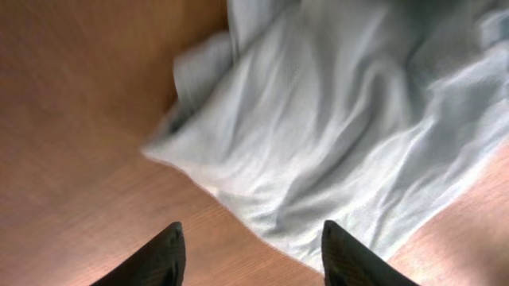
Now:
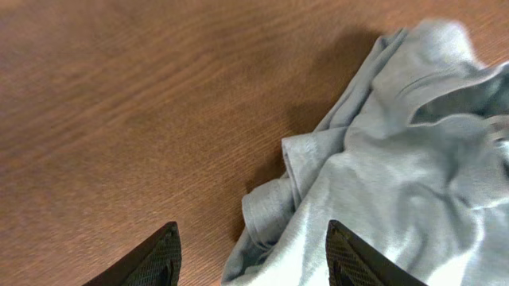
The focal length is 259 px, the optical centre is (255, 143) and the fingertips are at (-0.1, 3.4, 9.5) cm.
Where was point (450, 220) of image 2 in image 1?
[406, 89]
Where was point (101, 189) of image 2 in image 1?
out of view
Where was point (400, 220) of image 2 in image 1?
[354, 83]
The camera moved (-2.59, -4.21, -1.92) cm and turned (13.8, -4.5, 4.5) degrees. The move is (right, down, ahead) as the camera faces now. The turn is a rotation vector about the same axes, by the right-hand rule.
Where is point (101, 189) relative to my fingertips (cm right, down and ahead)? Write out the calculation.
Same point in image 1: out of view, so can't triangulate
Depth by eye ≈ 17.8 cm
Right of the camera = (x - centre x) · depth / focal length = (101 - 255) · 17.8 / 259 = -10.6 cm
Down from the camera = (y - centre y) · depth / focal length = (189 - 143) · 17.8 / 259 = 3.2 cm
Offset = (right, down, depth) - fingertips = (-10.6, 3.2, 17.8) - (-0.1, 3.4, 9.5) = (-10.5, -0.2, 8.3) cm
If I closed now, would that point be between the fingertips? no
